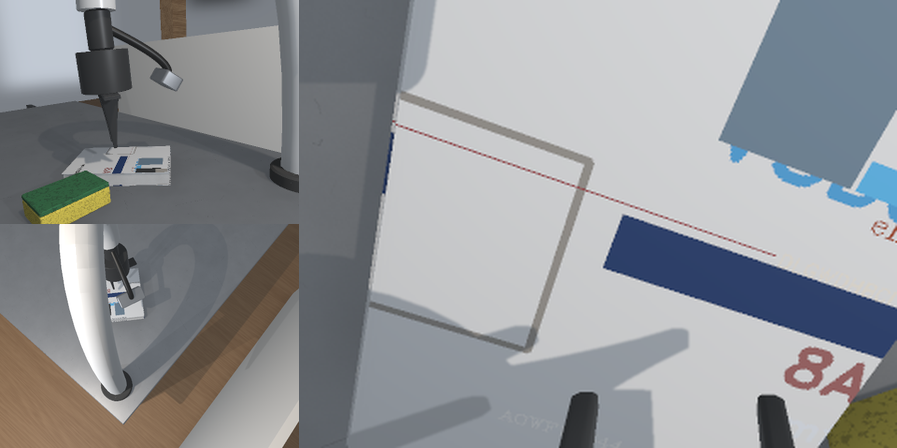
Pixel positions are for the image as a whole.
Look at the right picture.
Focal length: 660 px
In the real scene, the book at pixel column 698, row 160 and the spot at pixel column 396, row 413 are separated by 10.4 centimetres, point to point.
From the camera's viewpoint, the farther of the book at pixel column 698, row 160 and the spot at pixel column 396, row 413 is the spot at pixel column 396, row 413.
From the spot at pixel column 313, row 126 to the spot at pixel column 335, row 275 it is 4.1 centimetres.
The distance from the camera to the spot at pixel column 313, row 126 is 16.2 centimetres.
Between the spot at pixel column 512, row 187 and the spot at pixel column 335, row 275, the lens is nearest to the spot at pixel column 512, row 187.
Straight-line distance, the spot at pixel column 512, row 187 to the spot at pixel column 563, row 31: 3.3 centimetres.
